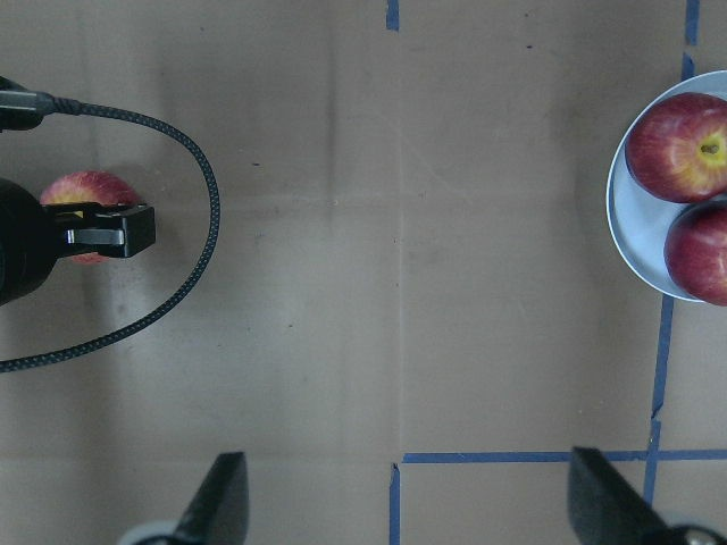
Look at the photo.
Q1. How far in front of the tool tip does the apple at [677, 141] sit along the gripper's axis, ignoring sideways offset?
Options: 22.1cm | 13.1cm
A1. 22.1cm

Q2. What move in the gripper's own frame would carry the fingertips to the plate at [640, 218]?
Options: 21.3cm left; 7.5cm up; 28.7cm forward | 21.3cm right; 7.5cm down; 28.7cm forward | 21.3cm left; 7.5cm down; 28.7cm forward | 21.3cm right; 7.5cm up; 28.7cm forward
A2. 21.3cm right; 7.5cm up; 28.7cm forward

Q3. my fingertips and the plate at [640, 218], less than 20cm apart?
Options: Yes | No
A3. No

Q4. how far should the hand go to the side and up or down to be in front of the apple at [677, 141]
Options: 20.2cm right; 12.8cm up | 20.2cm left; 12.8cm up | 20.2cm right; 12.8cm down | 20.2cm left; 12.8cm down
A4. 20.2cm right; 12.8cm up

